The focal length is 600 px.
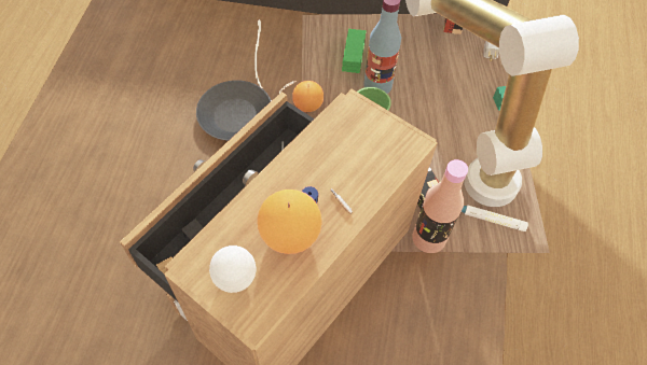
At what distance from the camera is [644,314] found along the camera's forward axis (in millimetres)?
1718

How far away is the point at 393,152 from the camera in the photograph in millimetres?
856

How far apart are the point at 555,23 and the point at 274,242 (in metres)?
0.51

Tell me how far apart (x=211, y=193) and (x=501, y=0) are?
3.342ft

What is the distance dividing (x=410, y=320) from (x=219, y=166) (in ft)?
1.34

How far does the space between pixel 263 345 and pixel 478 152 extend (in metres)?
0.56

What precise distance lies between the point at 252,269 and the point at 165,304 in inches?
14.49

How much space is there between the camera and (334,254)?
2.527 ft

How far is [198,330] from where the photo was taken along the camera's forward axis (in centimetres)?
88.8

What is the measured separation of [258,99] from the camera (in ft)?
4.06

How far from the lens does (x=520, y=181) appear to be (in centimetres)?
112.3

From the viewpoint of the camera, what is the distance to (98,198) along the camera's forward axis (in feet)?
3.66

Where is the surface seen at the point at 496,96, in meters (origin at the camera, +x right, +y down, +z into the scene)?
(0.350, -0.176, 1.251)

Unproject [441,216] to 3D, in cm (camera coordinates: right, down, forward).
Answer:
(18.6, 5.5, 96.6)

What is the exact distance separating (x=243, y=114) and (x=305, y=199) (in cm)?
54.0

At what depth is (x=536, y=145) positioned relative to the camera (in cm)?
102.6

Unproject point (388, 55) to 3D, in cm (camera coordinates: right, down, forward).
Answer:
(12.4, -24.5, 116.5)

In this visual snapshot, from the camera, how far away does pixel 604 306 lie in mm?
1727
